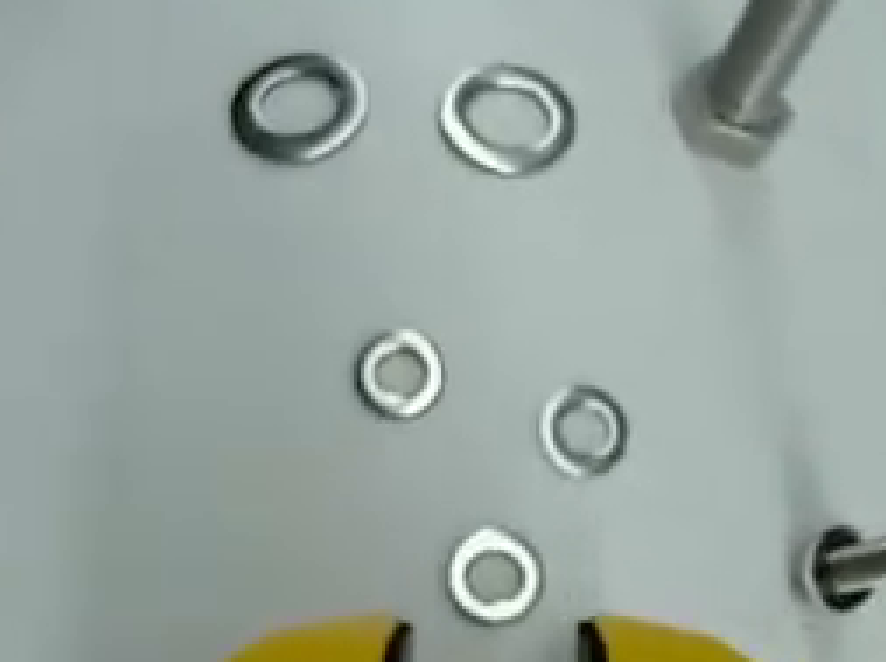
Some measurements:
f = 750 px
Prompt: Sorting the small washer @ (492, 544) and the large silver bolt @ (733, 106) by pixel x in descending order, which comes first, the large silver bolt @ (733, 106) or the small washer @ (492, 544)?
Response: The large silver bolt.

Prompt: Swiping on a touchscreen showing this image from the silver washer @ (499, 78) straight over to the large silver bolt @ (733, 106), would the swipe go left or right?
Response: Right.

